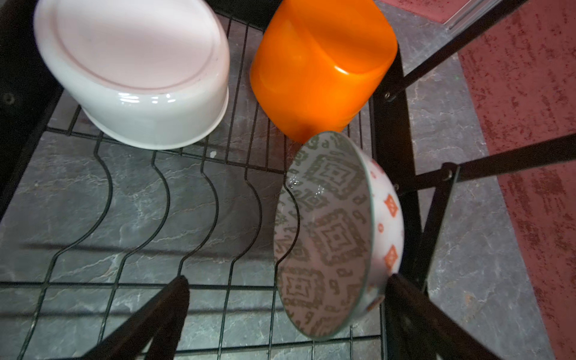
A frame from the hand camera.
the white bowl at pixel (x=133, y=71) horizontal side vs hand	left
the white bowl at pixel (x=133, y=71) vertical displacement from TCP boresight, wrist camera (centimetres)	up: 8
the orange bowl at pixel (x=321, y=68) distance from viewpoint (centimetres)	14
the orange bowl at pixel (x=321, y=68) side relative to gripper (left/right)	right
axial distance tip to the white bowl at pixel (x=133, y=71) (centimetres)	6
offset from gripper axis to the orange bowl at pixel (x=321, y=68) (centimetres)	right: 3, up: 9
